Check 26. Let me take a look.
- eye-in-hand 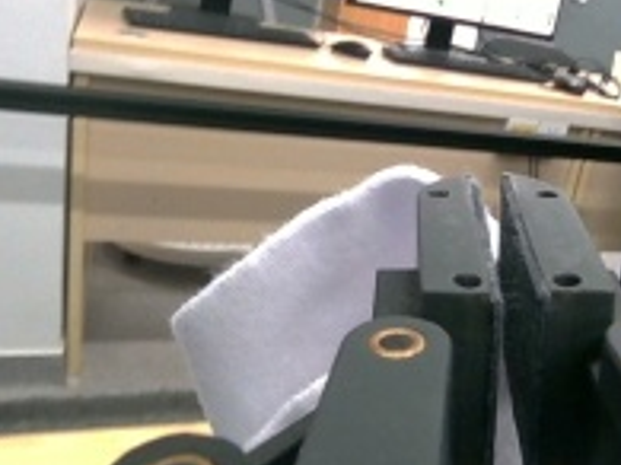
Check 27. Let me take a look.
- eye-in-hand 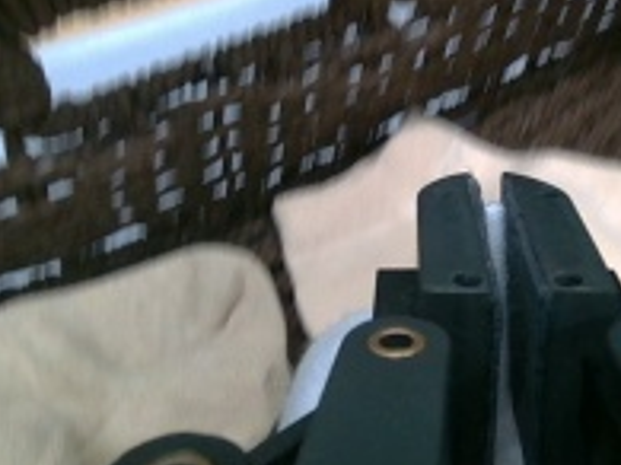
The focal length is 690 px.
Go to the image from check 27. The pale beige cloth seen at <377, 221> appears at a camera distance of 0.21 meters.
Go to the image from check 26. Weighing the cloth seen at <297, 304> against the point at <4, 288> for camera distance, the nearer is the cloth seen at <297, 304>.
